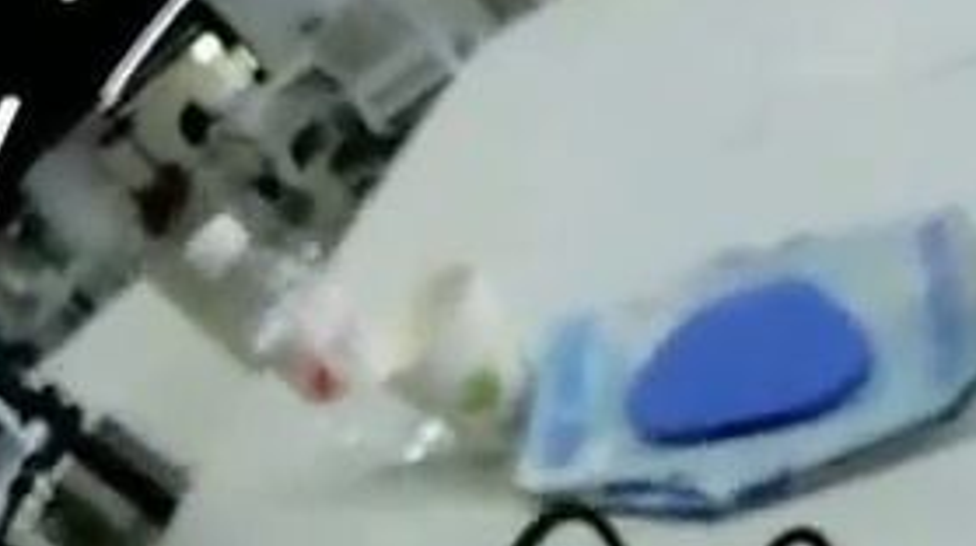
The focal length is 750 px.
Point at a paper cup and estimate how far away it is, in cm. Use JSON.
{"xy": [453, 344], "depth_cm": 33.8}
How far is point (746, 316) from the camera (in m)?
0.308
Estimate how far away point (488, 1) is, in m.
3.517
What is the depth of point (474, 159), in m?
0.747
